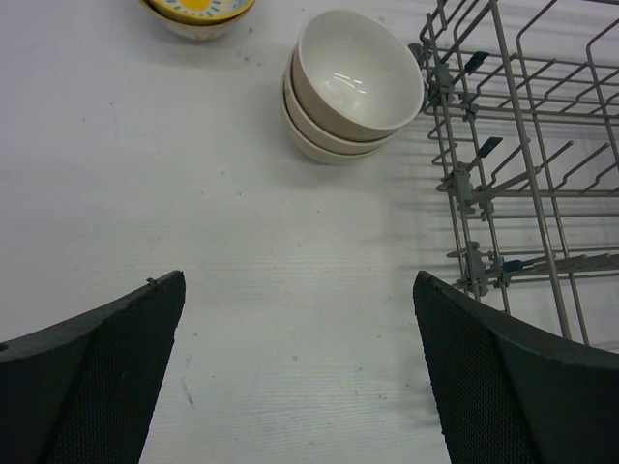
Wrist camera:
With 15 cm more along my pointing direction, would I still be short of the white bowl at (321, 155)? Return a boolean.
true
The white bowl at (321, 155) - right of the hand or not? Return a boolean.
true
